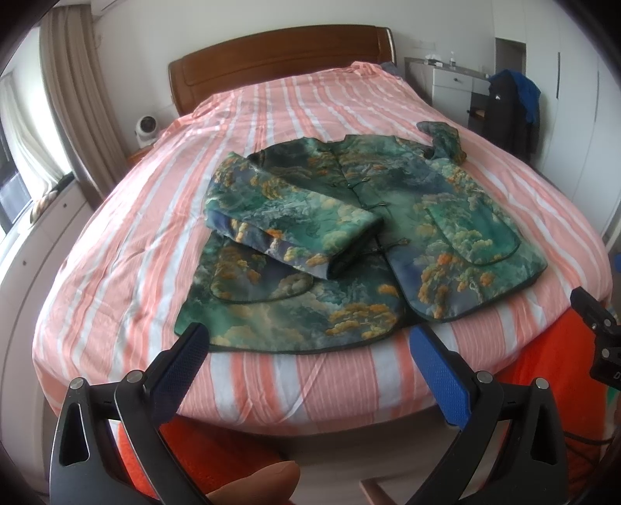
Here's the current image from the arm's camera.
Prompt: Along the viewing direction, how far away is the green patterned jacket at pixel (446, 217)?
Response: 34.9cm

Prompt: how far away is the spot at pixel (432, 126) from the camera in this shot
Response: 54.7cm

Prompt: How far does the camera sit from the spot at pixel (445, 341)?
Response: 24.9cm

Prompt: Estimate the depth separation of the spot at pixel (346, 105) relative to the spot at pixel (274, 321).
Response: 86.0cm

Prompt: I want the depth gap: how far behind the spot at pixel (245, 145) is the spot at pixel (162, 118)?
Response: 87.1cm

